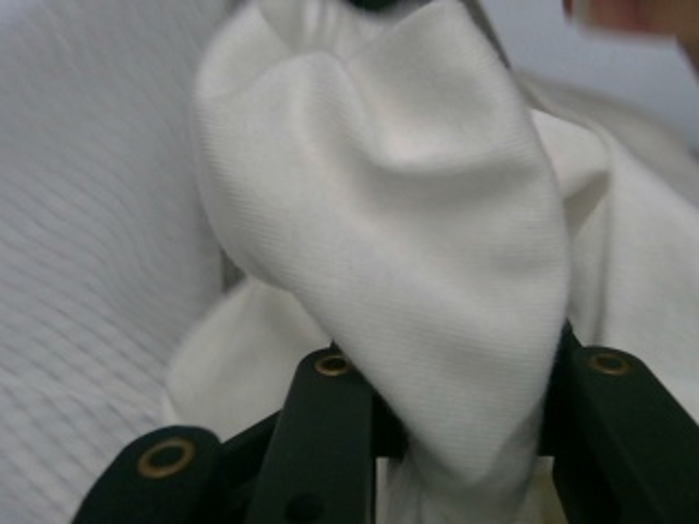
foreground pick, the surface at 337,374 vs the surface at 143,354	the surface at 337,374
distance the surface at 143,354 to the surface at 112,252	2 in
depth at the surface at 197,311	7 in
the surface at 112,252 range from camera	8 in
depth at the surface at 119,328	7 in
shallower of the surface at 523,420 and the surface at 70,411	the surface at 523,420
